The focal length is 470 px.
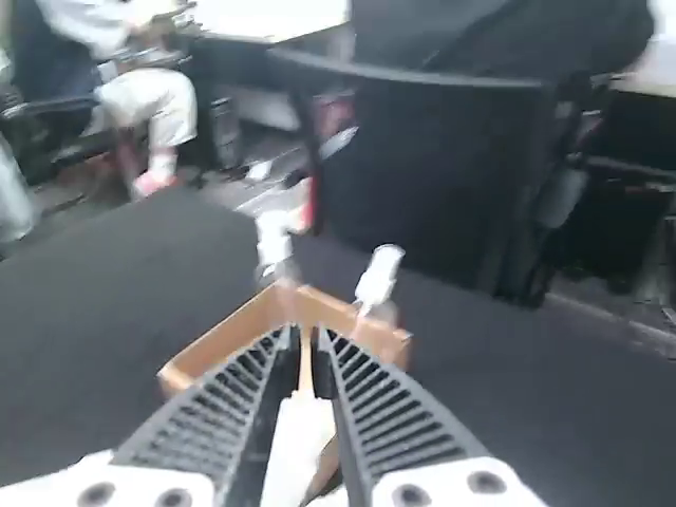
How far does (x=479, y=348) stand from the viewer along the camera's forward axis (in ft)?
1.431

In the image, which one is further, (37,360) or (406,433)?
(37,360)

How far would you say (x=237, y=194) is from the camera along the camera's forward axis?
2.022 m

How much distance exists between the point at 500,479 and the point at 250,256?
1.629 ft

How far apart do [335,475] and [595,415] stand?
0.211 m

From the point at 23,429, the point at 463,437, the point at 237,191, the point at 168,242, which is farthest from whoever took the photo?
the point at 237,191

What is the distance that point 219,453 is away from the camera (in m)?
0.084

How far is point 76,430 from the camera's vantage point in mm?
379

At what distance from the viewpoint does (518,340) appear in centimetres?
44.2

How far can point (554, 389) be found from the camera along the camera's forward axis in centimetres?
40.1

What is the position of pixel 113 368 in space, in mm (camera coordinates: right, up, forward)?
(-207, -102, 427)

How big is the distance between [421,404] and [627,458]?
345 millimetres

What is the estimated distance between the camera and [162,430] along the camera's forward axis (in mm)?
88

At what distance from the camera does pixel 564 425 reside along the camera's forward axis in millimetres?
376

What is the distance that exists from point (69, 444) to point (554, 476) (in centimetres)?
36.5

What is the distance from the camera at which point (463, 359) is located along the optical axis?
0.427m

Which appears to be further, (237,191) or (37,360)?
(237,191)

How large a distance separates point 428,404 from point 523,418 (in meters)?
0.328

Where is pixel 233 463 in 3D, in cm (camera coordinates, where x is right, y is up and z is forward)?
(-1.9, -3.6, 8.2)

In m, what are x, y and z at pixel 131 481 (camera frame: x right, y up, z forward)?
(-0.033, -0.035, 0.075)

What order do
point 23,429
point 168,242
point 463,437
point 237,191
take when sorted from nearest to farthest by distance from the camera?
point 463,437 < point 23,429 < point 168,242 < point 237,191

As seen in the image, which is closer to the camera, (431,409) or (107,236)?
(431,409)

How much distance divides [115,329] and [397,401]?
0.436 m
